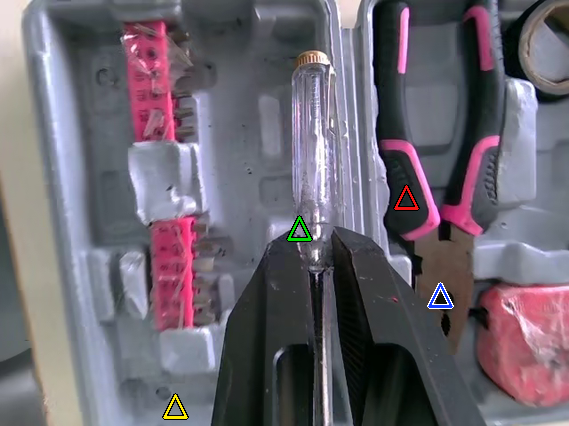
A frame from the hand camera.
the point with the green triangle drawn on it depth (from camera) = 10.1 cm
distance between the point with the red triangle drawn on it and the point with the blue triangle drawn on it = 4.5 cm
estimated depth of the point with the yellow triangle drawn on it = 15.2 cm
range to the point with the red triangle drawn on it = 14.1 cm
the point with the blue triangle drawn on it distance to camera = 14.8 cm
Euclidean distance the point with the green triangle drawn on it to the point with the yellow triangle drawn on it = 10.9 cm
